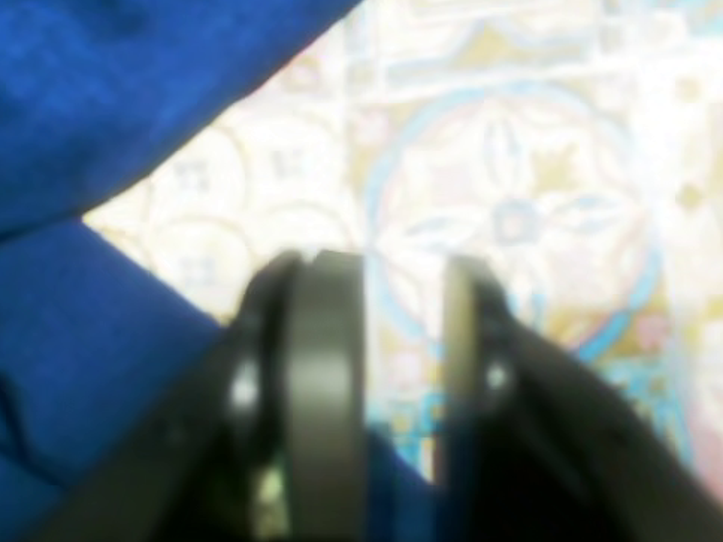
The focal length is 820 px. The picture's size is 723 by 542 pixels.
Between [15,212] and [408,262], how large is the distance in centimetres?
10.7

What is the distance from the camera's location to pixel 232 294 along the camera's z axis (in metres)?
0.23

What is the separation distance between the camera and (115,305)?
227mm

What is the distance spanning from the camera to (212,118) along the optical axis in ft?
0.79

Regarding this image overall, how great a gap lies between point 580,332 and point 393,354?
0.174ft

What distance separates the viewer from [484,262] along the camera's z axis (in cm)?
23.0

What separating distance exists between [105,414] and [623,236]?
152 millimetres

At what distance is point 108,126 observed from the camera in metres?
0.23

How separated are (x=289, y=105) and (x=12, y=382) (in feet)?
0.35

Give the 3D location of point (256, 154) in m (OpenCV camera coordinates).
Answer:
(-0.030, -0.032, 0.238)

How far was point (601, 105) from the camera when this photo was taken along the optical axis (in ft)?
0.79

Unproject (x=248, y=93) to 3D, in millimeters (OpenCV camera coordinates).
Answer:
(-32, -50, 241)

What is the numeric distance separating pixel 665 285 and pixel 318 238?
99mm

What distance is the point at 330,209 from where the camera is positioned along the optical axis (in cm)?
23.5

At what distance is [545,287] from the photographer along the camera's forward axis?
23.1 centimetres

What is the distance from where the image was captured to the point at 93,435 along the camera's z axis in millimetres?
219

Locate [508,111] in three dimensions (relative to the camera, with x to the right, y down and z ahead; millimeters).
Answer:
(43, -45, 241)
